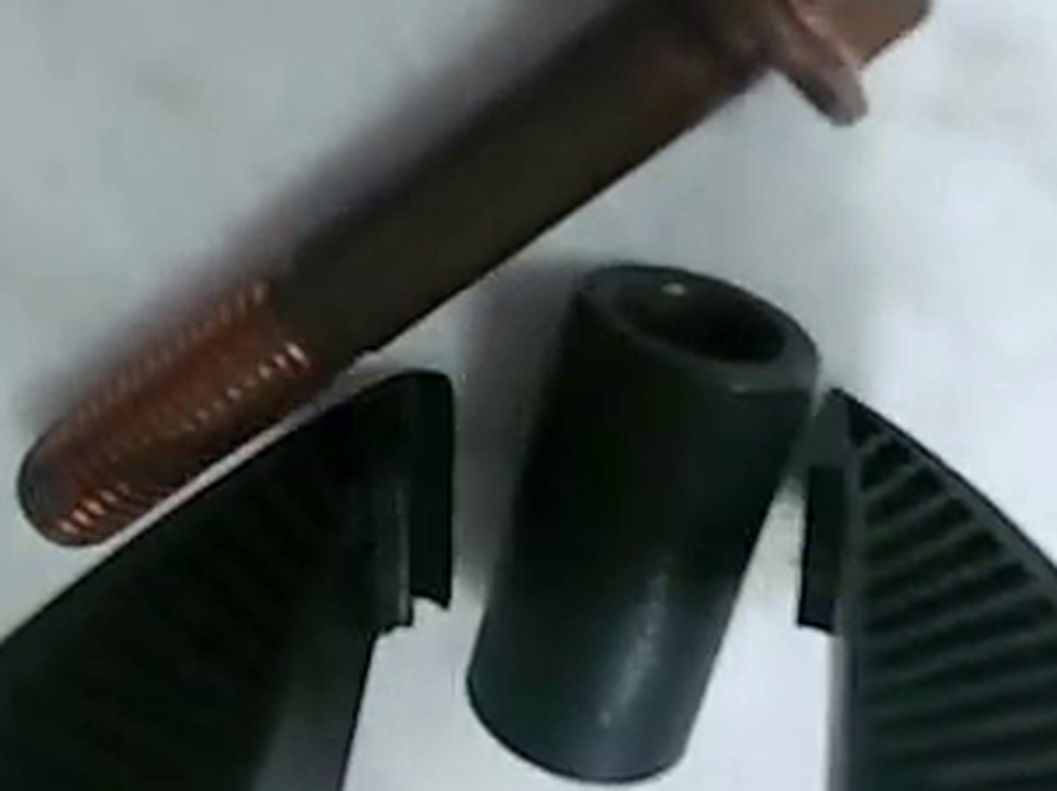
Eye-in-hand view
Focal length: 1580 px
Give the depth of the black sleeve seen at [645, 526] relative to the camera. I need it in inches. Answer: 4.7in
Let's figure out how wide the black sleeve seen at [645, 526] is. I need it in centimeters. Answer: 1.9cm
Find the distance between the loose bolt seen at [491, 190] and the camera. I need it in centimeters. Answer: 11.6cm
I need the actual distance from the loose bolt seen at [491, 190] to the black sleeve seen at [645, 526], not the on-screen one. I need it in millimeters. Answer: 28mm
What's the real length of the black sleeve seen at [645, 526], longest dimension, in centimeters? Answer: 4.1cm
